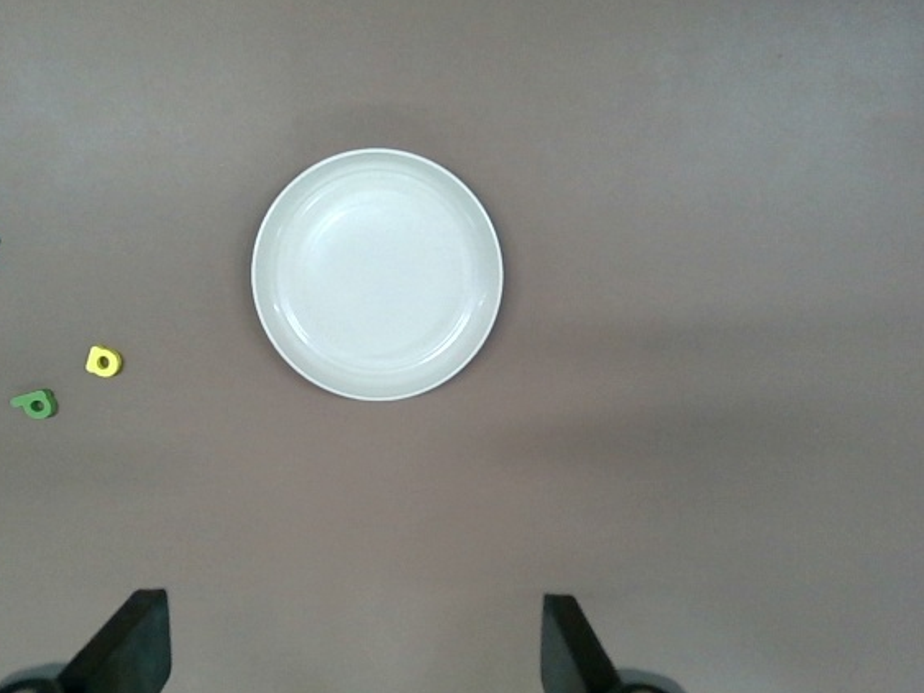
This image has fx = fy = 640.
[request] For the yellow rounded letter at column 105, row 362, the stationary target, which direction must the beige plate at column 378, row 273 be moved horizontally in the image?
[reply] left
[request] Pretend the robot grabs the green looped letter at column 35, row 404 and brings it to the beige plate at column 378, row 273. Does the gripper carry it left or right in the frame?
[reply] right
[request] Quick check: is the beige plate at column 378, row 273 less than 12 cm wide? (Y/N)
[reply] N
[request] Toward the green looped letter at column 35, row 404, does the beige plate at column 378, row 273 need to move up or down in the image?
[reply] down
